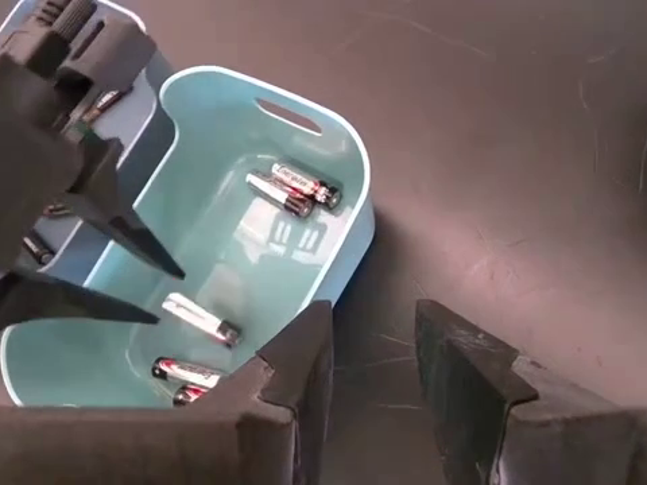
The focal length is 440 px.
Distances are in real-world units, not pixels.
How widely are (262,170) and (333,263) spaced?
0.129m

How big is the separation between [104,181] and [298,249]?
12.3 centimetres

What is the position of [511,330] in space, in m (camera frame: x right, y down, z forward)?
(0.101, 0.047, 0.233)

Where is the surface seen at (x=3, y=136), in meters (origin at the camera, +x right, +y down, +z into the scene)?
(-0.094, -0.031, 0.129)

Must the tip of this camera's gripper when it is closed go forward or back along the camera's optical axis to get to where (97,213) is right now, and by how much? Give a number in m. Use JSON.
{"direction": "forward", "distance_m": 0.092}

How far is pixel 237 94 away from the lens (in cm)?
24.9

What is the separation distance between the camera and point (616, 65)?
252 mm

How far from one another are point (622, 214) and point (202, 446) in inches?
10.21

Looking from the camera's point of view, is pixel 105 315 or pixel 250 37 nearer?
pixel 105 315

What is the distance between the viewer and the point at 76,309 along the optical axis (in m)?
0.192

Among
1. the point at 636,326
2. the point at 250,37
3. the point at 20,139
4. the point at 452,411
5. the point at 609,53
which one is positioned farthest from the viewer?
the point at 250,37

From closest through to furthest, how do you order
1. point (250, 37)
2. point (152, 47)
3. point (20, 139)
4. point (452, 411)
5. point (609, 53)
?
1. point (452, 411)
2. point (20, 139)
3. point (152, 47)
4. point (609, 53)
5. point (250, 37)

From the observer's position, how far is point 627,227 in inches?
8.98

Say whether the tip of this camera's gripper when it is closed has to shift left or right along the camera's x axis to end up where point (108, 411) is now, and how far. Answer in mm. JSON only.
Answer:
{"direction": "left", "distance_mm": 30}

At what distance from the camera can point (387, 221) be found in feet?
0.895

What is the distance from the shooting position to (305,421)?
67mm

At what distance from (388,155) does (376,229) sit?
1.98 inches

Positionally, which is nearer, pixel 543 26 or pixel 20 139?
pixel 20 139

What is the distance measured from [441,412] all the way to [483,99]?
0.239 m

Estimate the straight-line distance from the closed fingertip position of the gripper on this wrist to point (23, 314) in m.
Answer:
0.149

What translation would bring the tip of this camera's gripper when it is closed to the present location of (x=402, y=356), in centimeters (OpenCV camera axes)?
(3.3, 4.5, 13.9)

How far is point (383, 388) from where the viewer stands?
0.810 feet

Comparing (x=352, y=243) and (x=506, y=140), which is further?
(x=506, y=140)

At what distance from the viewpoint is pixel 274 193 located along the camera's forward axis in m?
0.287

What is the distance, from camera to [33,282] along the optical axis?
0.174m

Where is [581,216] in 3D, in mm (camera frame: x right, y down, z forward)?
(141, -14, 237)

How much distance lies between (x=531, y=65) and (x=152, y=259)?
252 mm
